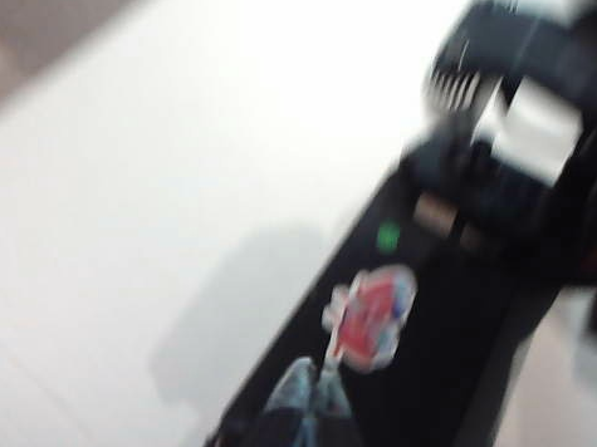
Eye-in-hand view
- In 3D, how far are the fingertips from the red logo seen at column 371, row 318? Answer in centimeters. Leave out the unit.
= 15.4
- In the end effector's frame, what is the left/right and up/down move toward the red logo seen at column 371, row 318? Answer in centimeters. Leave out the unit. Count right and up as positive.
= (0.9, -10.0)
